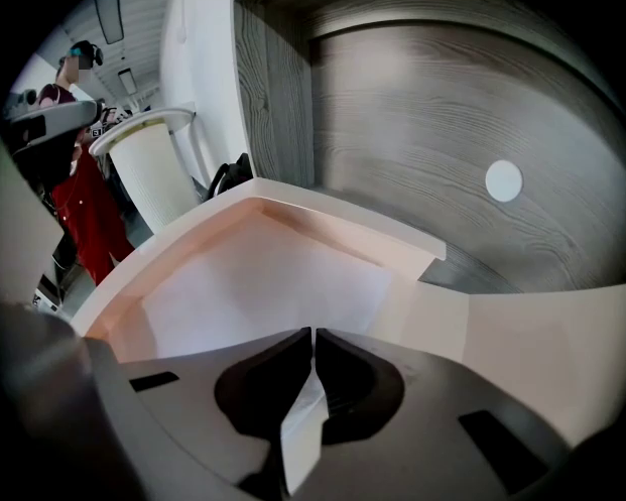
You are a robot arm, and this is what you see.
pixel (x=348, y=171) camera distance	9.8 in
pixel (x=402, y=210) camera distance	8.6 in
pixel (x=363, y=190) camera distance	9.8 in
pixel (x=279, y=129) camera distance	7.9 in
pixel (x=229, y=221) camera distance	6.0 in
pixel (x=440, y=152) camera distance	5.4 in
